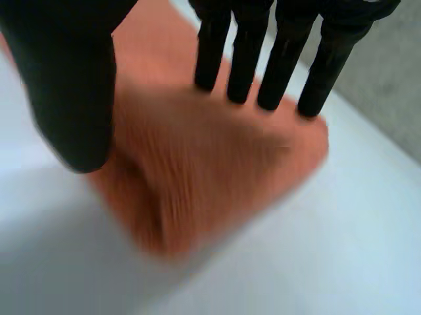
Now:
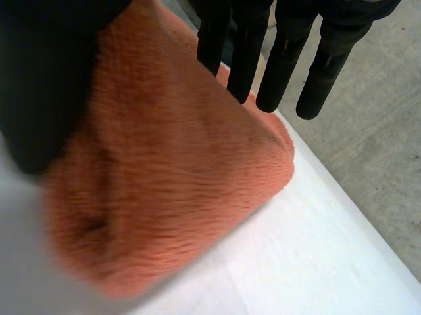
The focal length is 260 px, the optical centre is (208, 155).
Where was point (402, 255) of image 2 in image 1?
[372, 120]
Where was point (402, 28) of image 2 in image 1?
out of view
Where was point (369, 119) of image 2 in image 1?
out of view
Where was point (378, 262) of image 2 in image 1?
[336, 123]
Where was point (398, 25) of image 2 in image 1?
out of view
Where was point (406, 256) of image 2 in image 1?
[375, 120]
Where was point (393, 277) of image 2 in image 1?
[351, 133]
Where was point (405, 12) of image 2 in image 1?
out of view
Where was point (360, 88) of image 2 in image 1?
out of view
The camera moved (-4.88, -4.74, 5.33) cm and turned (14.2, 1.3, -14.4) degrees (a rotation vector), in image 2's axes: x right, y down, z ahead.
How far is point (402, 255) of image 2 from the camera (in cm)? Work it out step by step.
In image 1: (372, 120)
Lens distortion: small
With the camera's turn undone = (372, 120) rotated by (-14.2, -1.3, 14.4) degrees = (362, 226)
Disparity in x = 362 - 402 = -40 px
Pixels from centre = 362 - 208 = 154 px
Depth = (focal length * move right - pixels from centre * move ahead) / disparity = (260 * (-4.88) - 154 * 5.33) / (-40) = (-1268.8 - 820.82) / (-40) = -2089.62 / (-40) = 52.2 cm
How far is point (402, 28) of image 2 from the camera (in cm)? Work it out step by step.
In image 1: out of view, so can't triangulate
Depth by eye: about 56.8 cm
